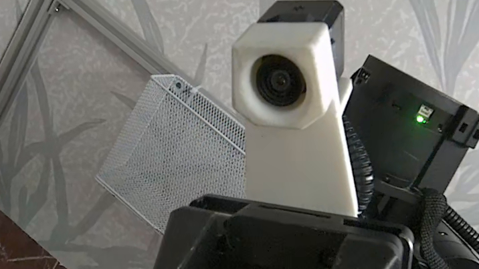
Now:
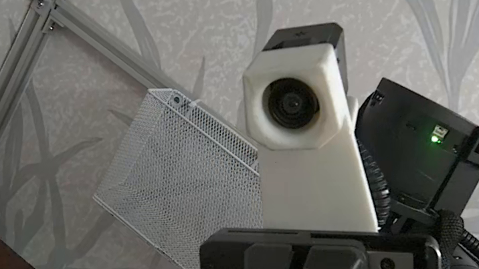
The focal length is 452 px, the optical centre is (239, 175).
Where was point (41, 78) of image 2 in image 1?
[46, 58]
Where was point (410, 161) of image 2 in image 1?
moved
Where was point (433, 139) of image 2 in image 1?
moved
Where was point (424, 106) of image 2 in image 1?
moved
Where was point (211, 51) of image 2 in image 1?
[213, 38]
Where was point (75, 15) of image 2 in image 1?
out of view
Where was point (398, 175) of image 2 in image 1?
moved
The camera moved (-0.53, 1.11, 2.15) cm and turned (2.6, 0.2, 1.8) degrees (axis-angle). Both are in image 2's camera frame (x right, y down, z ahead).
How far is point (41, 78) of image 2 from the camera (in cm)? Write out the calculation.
Same point in image 1: (46, 58)
Lens distortion: small, but non-square pixels can throw off triangulation
Depth ≈ 77.4 cm
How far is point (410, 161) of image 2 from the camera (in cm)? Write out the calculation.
Same point in image 1: it moved, so can't triangulate
Depth ≈ 23.9 cm
